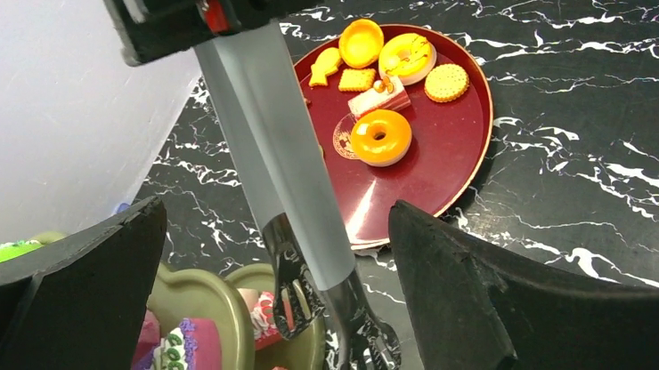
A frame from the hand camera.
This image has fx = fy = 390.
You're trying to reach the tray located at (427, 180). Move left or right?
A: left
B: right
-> B
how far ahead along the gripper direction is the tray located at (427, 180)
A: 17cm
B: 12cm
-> A
